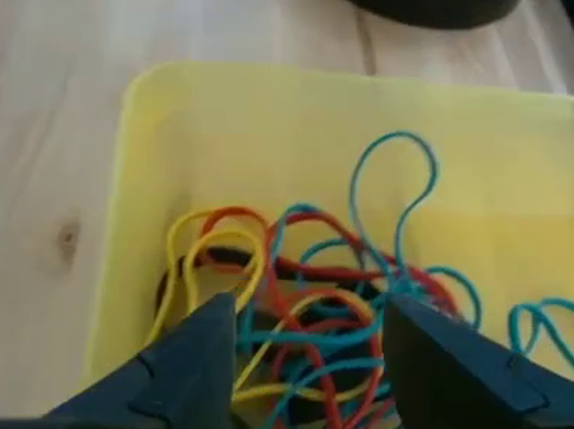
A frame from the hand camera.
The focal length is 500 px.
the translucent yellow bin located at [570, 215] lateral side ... right
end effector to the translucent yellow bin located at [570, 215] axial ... 4.9 inches
